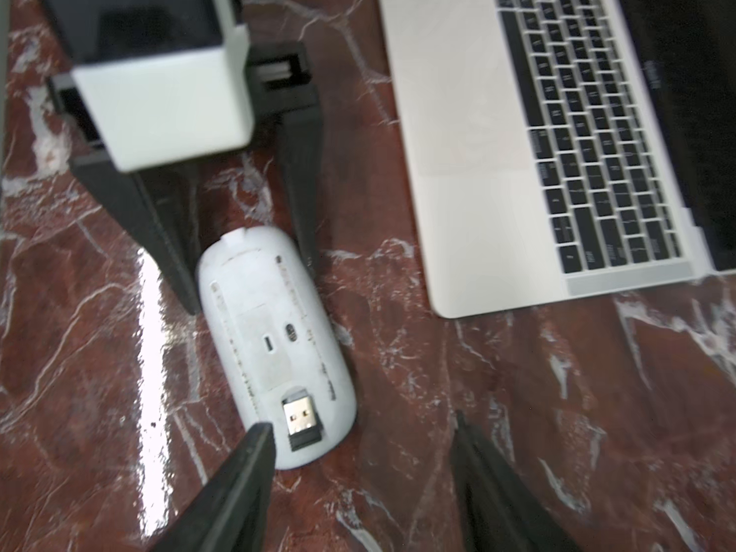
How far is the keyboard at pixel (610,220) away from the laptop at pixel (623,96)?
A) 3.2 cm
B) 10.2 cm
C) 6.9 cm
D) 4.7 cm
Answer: B)
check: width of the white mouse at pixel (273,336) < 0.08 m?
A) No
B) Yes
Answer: B)
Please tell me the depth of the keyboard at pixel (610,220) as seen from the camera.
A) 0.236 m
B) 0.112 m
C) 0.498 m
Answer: A)
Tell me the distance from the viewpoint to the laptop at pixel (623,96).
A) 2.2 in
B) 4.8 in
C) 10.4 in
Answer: C)
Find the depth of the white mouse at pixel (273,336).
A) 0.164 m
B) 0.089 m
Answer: A)
